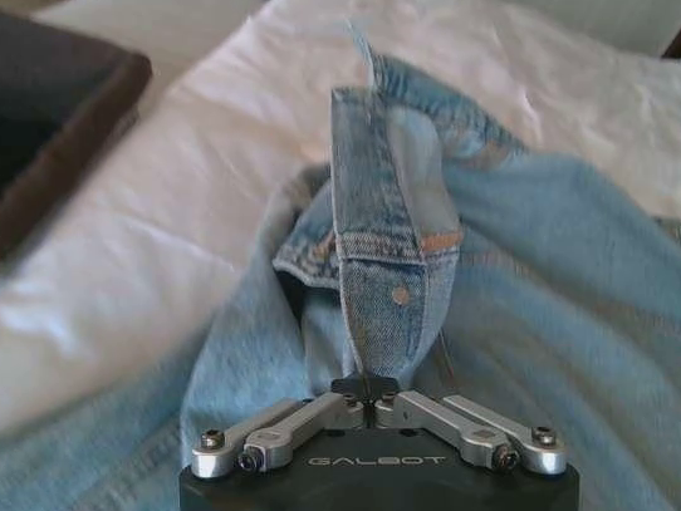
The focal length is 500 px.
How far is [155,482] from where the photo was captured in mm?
203

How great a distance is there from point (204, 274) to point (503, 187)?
27.4 cm

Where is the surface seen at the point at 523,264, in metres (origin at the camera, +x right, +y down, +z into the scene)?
(0.163, 0.008, 0.443)

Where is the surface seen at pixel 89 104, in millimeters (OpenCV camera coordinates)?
(-204, -123, 403)

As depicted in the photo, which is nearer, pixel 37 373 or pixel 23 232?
pixel 37 373

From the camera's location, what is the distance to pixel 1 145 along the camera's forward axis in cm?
50.1

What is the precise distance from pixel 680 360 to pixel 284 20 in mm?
688

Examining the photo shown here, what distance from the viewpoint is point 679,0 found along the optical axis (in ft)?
10.290

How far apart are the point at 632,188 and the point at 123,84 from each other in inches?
25.56

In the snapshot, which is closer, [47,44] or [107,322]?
[107,322]

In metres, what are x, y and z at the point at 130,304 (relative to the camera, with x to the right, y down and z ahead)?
(-0.125, 0.029, 0.291)

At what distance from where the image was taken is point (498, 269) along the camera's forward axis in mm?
420

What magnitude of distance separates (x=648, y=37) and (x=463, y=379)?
3.822 m

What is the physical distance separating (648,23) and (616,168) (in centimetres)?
326.4

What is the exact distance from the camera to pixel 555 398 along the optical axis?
349 mm

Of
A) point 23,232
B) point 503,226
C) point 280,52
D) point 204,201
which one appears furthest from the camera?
point 280,52

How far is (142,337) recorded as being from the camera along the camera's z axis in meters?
0.280

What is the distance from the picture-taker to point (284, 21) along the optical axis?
768 mm

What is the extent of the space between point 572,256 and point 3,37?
584 millimetres

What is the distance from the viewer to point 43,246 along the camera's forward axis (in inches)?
11.89

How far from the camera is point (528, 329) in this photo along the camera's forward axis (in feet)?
1.318

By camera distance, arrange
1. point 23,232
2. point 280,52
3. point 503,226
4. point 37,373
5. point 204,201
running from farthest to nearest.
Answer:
point 280,52
point 503,226
point 204,201
point 23,232
point 37,373

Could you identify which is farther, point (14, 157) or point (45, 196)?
point (14, 157)
